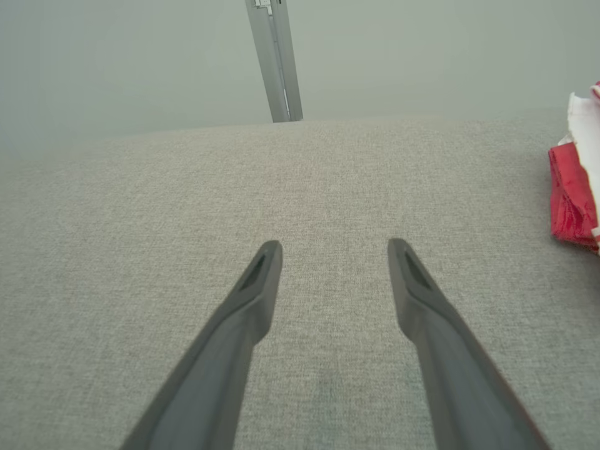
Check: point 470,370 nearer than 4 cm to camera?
no
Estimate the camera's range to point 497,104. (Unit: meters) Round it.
0.62 m
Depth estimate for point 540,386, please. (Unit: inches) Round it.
5 in
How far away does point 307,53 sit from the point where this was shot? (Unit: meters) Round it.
0.63 m
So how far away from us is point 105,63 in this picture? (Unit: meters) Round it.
0.68 m
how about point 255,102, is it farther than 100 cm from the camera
no
